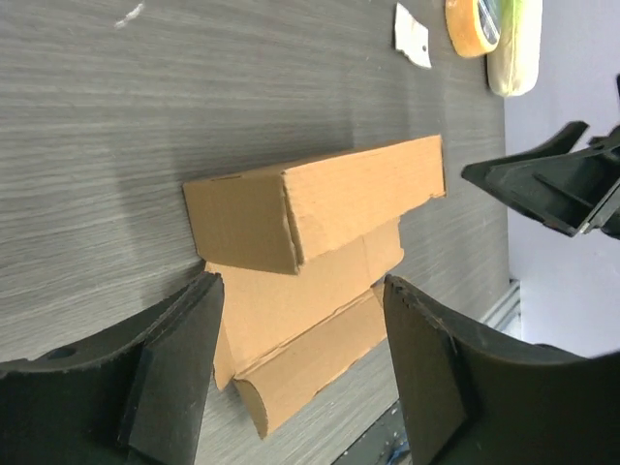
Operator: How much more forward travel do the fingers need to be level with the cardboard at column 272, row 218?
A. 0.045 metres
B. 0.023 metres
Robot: A
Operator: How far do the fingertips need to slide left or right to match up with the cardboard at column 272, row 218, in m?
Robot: 0.015 metres left
